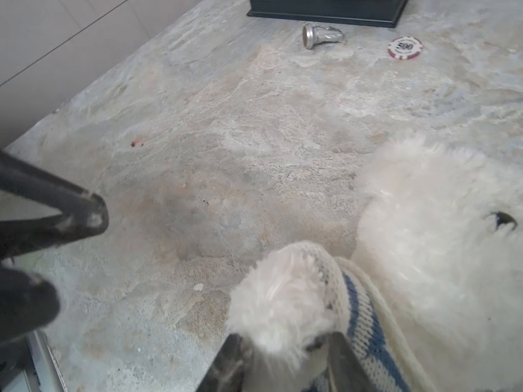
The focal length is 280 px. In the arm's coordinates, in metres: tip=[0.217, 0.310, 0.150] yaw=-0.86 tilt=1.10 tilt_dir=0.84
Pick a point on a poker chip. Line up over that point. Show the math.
Poker chip: at (404, 47)
Spot straight below the gripper: (276, 349)
Error right in the picture ≈ 0.135 m
Error up in the picture ≈ 0.327 m
Picture right, in the arm's axes = (cos(yaw), sin(yaw)) = (cos(-0.86), sin(-0.86)) = (0.652, -0.758)
Picture up, in the arm's axes = (-sin(yaw), cos(yaw)) = (0.758, 0.652)
Move = error right × picture right + error up × picture up = 0.135 × (0.652, -0.758) + 0.327 × (0.758, 0.652) = (0.336, 0.111) m
Target = tip + move = (0.217, 0.310) + (0.336, 0.111) = (0.553, 0.421) m
Distance to move = √(0.336² + 0.111²) = 0.354 m
Already lined up (within 0.02 m)? 0.354 ≥ 0.02, so no
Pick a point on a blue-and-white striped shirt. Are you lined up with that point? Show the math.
Blue-and-white striped shirt: at (364, 323)
Spot straight below the gripper: (276, 349)
Error right in the picture ≈ 0.030 m
Error up in the picture ≈ 0.009 m
Picture right, in the arm's axes = (cos(yaw), sin(yaw)) = (cos(-0.86), sin(-0.86)) = (0.652, -0.758)
Picture up, in the arm's axes = (-sin(yaw), cos(yaw)) = (0.758, 0.652)
Move = error right × picture right + error up × picture up = 0.030 × (0.652, -0.758) + 0.009 × (0.758, 0.652) = (0.026, -0.017) m
Target = tip + move = (0.217, 0.310) + (0.026, -0.017) = (0.243, 0.293) m
Distance to move = √(0.026² + (-0.017)²) = 0.031 m
Lined up (within 0.02 m)? 0.031 ≥ 0.02, so no
